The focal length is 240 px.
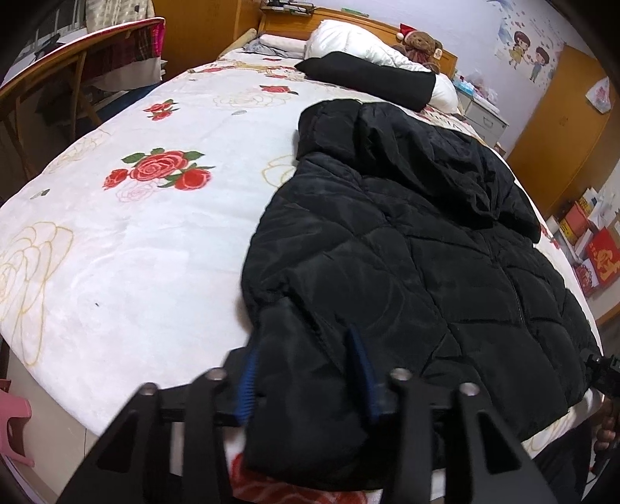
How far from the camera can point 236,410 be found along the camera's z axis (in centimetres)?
6.1

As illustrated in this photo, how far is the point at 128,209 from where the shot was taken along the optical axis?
8.49 inches

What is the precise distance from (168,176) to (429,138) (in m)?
0.356

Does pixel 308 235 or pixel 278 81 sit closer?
pixel 308 235

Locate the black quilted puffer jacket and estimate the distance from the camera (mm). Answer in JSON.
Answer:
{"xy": [387, 252], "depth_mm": 167}

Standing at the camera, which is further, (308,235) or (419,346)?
(308,235)

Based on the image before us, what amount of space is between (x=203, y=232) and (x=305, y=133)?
199mm

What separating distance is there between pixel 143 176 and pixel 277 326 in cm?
30.0

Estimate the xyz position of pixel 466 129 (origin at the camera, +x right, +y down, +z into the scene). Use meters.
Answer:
(0.830, -0.710, 0.876)

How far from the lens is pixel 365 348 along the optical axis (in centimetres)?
9.4

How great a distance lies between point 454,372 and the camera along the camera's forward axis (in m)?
0.111

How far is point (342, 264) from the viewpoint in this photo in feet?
0.439

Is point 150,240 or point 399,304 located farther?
point 150,240

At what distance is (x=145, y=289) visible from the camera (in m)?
0.158

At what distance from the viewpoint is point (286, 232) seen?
15.3 cm

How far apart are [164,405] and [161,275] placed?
0.133m

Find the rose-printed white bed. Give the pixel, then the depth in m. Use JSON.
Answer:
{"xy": [116, 252], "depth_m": 0.177}

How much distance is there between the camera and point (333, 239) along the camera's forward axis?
0.152m

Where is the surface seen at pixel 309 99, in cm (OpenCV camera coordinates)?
(0.7, -45.1, 53.3)
